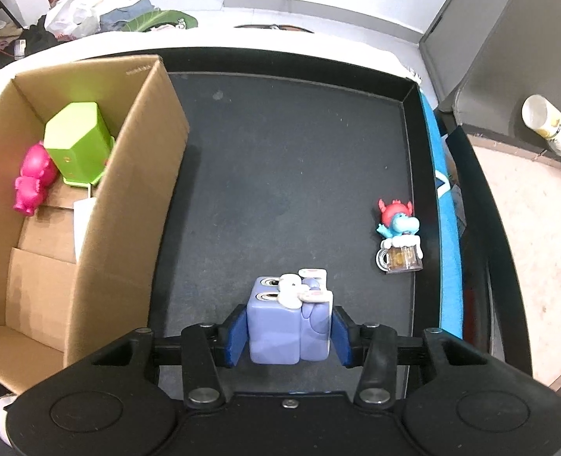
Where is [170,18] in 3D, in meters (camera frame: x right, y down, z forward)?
(-0.472, -0.897, 0.939)

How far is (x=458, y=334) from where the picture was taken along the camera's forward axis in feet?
0.675

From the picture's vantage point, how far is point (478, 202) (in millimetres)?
269

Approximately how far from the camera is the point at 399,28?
41.00 inches

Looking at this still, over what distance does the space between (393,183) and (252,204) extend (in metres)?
0.127

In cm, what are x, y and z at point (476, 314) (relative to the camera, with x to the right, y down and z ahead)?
(22.7, 9.7, 27.1)

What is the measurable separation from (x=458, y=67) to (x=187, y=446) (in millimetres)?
1264

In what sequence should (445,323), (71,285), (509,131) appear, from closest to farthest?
(71,285), (445,323), (509,131)

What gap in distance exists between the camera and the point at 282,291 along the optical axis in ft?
0.444

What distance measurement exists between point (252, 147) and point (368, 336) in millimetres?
191

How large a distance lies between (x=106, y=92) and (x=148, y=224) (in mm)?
109

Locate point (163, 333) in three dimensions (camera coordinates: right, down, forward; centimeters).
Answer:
(-8.6, 7.6, 19.1)

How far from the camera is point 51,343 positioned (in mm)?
167

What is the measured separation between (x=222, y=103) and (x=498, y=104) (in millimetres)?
436

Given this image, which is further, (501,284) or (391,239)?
(501,284)

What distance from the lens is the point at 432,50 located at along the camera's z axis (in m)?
1.011

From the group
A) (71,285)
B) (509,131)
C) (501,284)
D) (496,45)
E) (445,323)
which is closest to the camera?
(71,285)

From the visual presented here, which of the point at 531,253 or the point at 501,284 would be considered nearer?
the point at 501,284

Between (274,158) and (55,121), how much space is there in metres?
0.189

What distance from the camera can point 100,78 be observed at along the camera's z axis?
0.157m

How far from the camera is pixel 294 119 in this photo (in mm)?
255

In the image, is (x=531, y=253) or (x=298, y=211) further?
(x=531, y=253)

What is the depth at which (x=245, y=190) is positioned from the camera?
0.756 ft
